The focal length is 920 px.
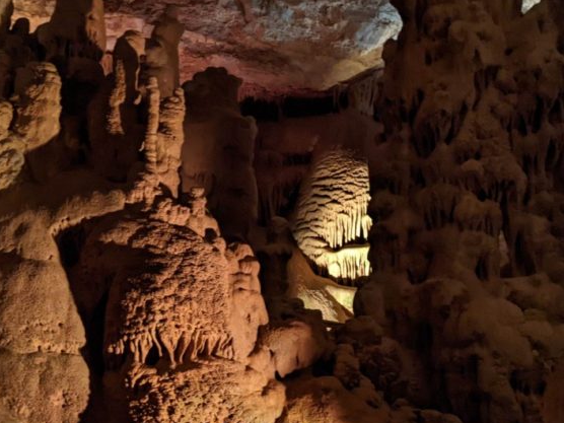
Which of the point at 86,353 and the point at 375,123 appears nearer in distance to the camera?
the point at 86,353

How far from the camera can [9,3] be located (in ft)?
31.1

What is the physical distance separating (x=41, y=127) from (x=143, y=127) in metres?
0.82

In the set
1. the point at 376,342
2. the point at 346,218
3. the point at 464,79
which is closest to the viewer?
the point at 376,342

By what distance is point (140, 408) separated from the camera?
6.37 meters

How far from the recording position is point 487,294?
10.6 metres

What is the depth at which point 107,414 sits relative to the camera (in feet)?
21.1

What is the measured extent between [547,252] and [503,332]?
83.9 inches

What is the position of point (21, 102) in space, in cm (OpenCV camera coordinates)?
(-209, -87, 741)

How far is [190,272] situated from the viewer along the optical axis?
682cm

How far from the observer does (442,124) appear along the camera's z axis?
11.8 meters

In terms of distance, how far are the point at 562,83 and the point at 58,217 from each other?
317 inches

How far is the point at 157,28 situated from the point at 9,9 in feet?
7.12

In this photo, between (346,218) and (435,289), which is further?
(346,218)

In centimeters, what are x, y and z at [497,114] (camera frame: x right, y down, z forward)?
(280, -126, 1205)

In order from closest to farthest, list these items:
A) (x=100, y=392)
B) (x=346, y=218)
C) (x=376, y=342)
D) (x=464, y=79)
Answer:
(x=100, y=392) → (x=376, y=342) → (x=464, y=79) → (x=346, y=218)

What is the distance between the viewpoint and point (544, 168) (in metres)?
12.6

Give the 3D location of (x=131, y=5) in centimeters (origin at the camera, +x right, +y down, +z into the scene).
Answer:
(-239, -326, 1467)

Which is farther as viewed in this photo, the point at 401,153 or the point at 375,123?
the point at 375,123

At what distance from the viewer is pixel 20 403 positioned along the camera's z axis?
6111mm

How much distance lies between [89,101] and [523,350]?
17.8 ft

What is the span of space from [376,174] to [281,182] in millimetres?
5263

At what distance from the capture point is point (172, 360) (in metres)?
6.67
